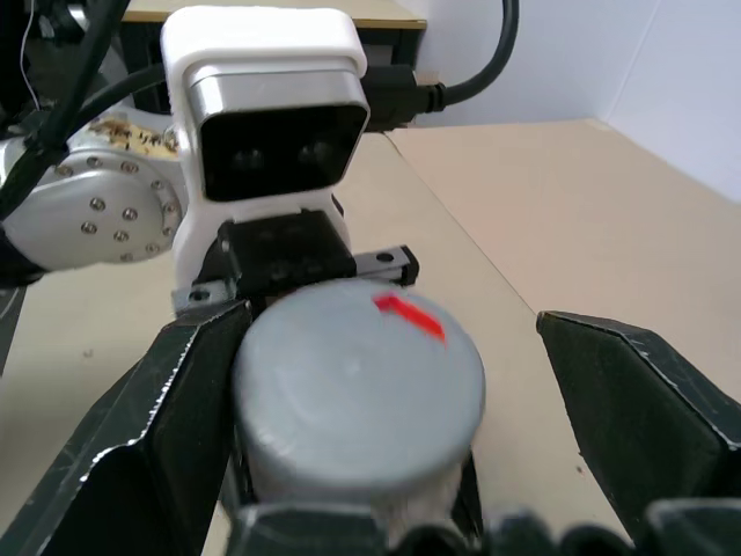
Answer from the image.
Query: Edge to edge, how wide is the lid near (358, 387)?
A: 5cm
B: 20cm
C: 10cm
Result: A
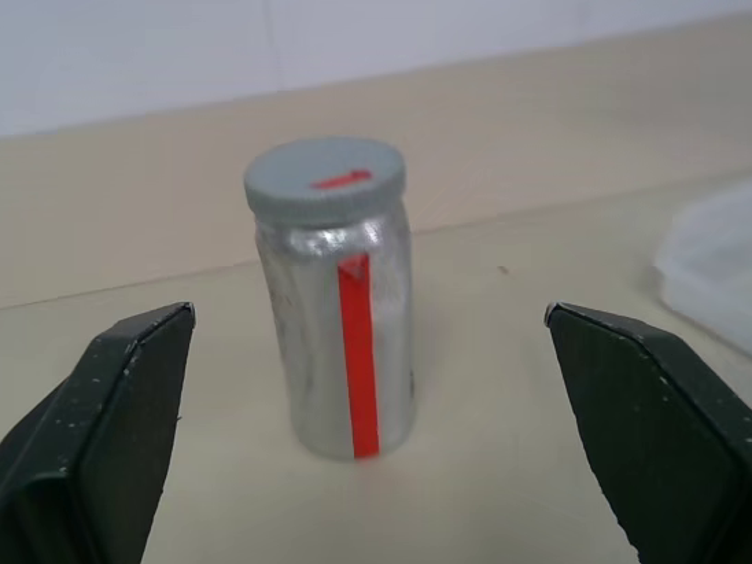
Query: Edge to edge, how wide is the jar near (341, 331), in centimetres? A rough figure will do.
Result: 5cm
